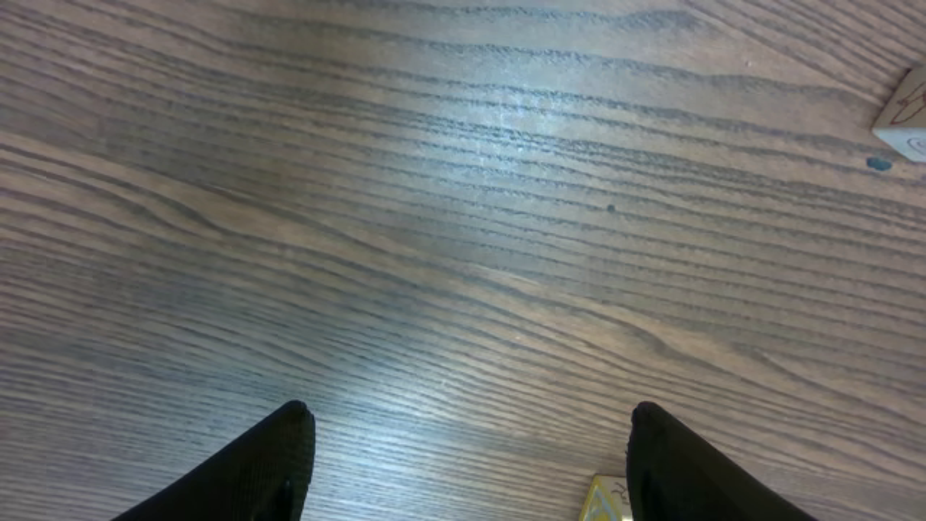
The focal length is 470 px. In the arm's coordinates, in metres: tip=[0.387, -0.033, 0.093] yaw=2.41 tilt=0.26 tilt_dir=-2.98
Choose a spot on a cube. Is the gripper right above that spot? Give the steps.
Cube: pixel (899, 128)
Where the gripper would land: (422, 282)
Offset right in the image ~ 0.197 m
Offset up in the image ~ 0.063 m
Image right, in the arm's axes = (cos(yaw), sin(yaw)) = (cos(2.41), sin(2.41)) = (-0.744, 0.668)
Image up, in the arm's axes = (-sin(yaw), cos(yaw)) = (-0.668, -0.744)
Move = offset right * image right + offset up * image up = 0.197 * (-0.744, 0.668) + 0.063 * (-0.668, -0.744) = (-0.189, 0.085) m
New position = tip + move = (0.387, -0.033) + (-0.189, 0.085) = (0.198, 0.052) m
Distance to move = sqrt((-0.189)**2 + 0.085**2) = 0.207 m
Lined up (within 0.02 m)? 0.207 >= 0.02, so no
